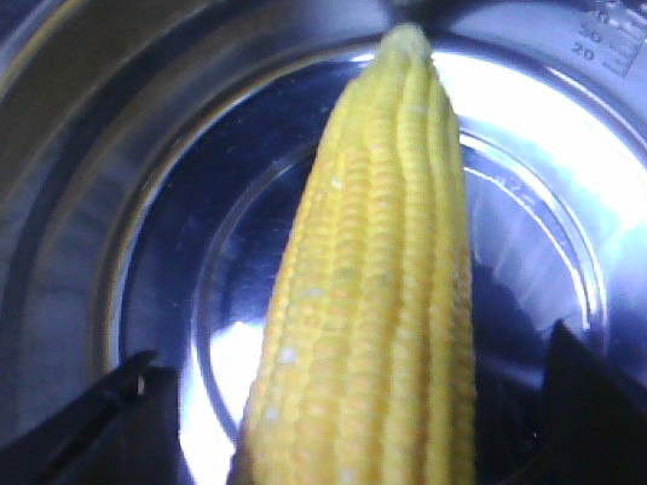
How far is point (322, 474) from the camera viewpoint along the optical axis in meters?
0.10

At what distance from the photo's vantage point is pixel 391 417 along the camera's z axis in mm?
100

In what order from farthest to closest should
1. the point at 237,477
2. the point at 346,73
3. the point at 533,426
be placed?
the point at 346,73
the point at 533,426
the point at 237,477

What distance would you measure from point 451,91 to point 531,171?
33 millimetres

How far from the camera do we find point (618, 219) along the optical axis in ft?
0.53

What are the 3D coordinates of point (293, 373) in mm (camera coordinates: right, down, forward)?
(-5, 23, 108)

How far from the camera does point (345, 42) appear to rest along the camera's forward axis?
0.18m

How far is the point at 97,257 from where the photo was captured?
182 mm

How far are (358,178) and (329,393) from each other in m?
0.05

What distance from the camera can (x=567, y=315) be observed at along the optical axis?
167 mm

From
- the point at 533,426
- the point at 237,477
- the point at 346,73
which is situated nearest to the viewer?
the point at 237,477

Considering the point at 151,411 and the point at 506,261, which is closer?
the point at 151,411

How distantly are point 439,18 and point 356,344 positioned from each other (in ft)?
0.34

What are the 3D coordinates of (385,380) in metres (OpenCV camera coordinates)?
(0.011, 0.024, 0.103)

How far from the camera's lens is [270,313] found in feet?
0.41

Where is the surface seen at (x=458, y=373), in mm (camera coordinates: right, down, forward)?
(25, 24, 111)

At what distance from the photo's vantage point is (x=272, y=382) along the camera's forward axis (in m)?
0.11

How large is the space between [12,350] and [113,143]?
0.06 meters

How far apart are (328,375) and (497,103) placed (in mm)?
106

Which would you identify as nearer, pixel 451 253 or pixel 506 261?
pixel 451 253

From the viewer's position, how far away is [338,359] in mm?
105

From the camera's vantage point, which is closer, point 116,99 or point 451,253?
point 451,253

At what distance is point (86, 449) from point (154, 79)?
0.382ft
